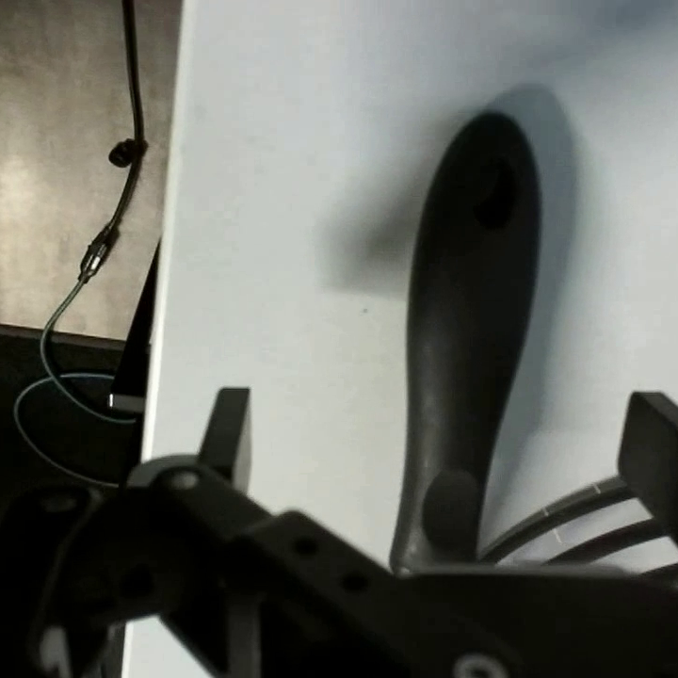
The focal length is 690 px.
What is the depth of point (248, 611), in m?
0.10
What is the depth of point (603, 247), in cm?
17.5
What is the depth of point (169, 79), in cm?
95.6
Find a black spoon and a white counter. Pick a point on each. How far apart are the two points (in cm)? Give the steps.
Black spoon: pixel (474, 300), depth ≈ 15.6 cm
White counter: pixel (289, 236), depth ≈ 16.7 cm
Difference in the image plane ≈ 4.5 cm
Depth difference = 16.7 − 15.6 = 1.1 cm
Total distance = √(difference in the image plane² + depth difference²) = √(4.5² + 1.1²) = 4.6 cm
